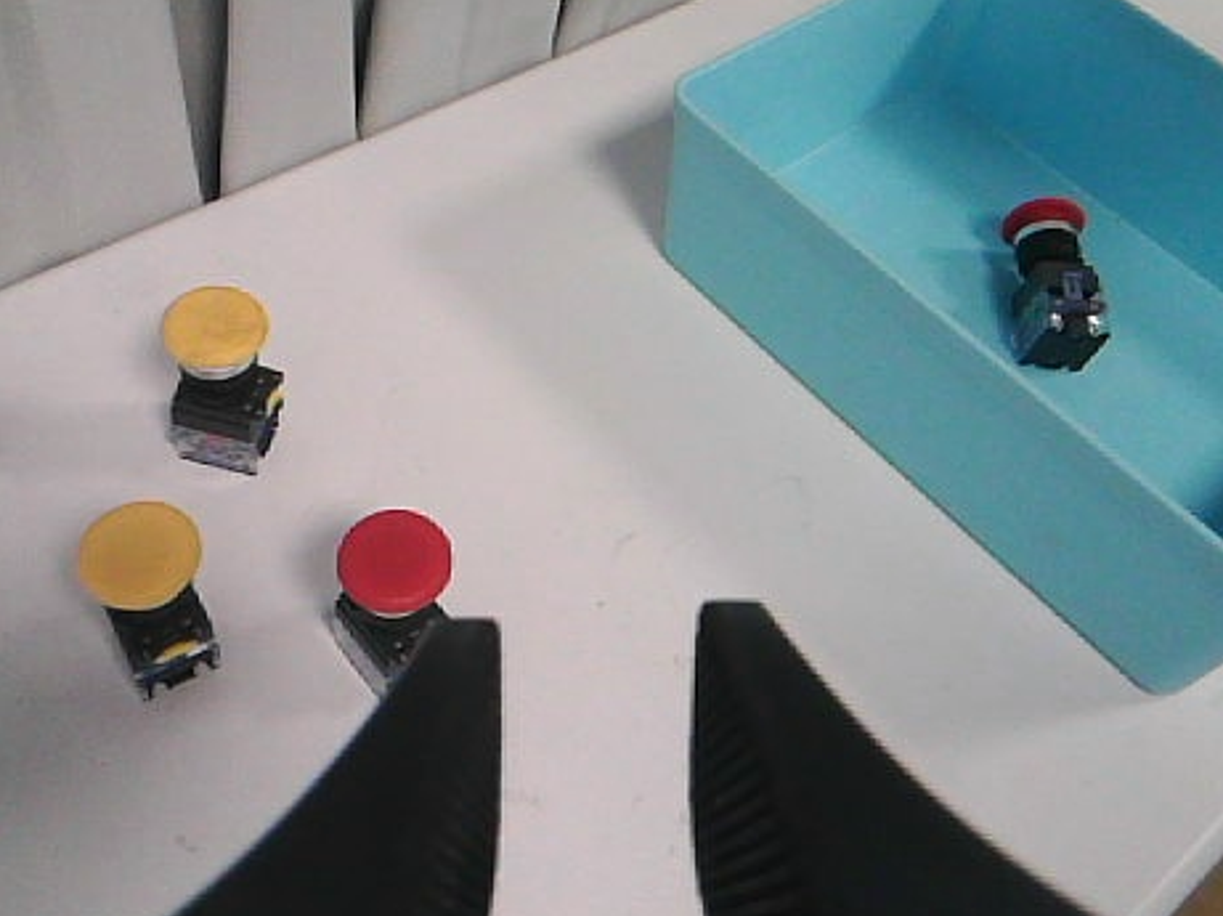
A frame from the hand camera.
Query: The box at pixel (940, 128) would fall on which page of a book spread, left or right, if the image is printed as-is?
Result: right
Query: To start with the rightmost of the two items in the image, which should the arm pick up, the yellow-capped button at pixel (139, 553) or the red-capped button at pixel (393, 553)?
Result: the red-capped button
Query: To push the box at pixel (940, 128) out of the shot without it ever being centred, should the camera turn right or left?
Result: left
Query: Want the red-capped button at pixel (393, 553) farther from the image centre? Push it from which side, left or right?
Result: right
